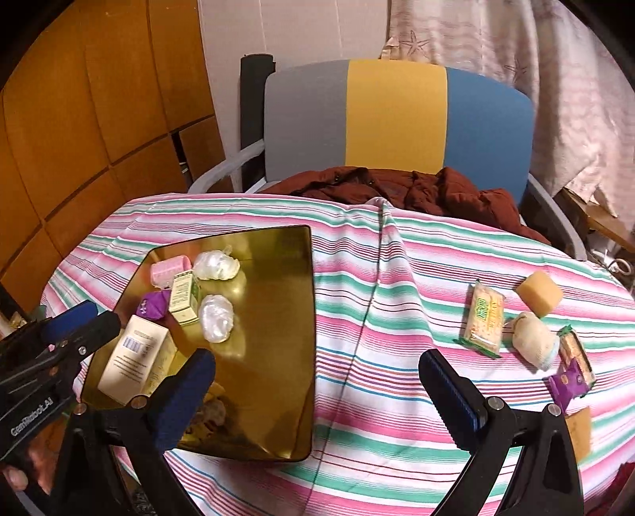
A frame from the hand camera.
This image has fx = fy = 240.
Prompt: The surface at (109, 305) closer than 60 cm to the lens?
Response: Yes

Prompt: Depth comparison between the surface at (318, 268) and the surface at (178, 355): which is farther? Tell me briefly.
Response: That would be the surface at (318, 268).

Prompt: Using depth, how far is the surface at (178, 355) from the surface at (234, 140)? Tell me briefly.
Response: About 146.6 cm apart.

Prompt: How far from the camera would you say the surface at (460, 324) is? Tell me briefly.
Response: Maybe 26.0 cm.

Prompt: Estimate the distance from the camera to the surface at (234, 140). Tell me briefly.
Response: Maybe 130.6 cm.

